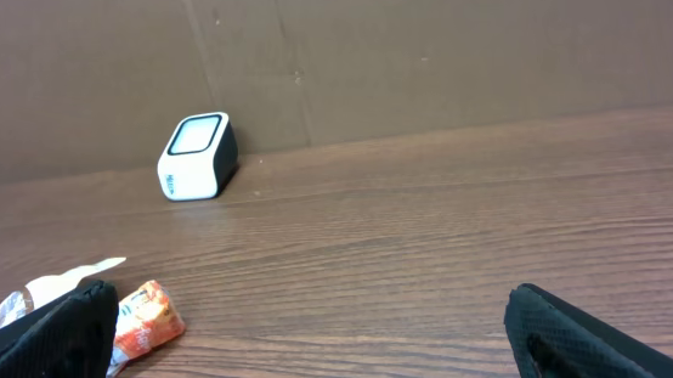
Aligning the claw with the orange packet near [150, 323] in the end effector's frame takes 14 centimeters left and 18 centimeters down.
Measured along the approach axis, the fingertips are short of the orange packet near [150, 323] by 16 centimeters.
